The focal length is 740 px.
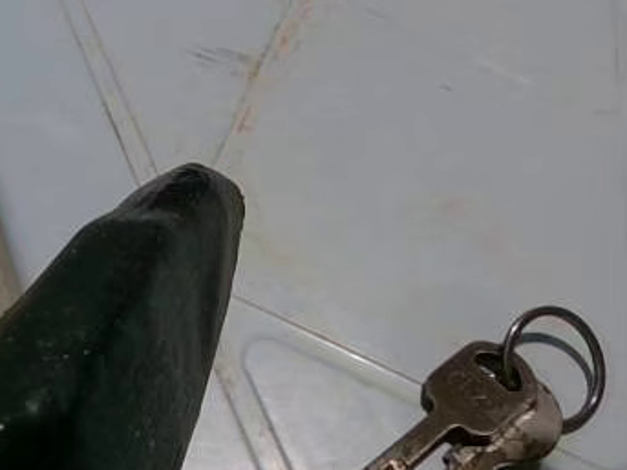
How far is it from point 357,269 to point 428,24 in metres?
0.096

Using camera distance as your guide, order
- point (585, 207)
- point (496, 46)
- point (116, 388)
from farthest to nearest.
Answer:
point (496, 46) > point (585, 207) > point (116, 388)

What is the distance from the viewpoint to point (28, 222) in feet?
0.519

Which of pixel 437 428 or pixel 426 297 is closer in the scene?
pixel 437 428

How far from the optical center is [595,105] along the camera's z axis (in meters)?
0.220

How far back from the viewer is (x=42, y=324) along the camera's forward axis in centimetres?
6.6

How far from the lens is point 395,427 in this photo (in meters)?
0.149

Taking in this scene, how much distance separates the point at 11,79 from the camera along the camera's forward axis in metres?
0.179

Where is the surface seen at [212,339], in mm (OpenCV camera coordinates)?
(-12, 13, 95)

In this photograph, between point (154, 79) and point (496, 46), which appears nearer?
point (154, 79)

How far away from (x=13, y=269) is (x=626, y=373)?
134mm

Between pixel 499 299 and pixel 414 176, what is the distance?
1.52 inches

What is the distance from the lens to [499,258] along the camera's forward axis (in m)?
0.178

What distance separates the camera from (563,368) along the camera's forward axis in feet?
0.539

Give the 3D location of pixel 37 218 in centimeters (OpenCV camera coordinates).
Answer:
(-5.6, -0.4, 15.9)

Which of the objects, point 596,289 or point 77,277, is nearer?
point 77,277

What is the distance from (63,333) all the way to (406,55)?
168mm

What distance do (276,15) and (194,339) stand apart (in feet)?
0.477

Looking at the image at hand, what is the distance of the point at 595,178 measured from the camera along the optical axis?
0.201 meters

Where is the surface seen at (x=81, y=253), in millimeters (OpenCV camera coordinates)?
(-22, 1, 74)

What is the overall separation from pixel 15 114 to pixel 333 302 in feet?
0.274

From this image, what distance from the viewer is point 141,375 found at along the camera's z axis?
0.072 m

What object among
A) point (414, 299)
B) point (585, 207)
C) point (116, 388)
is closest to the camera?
point (116, 388)
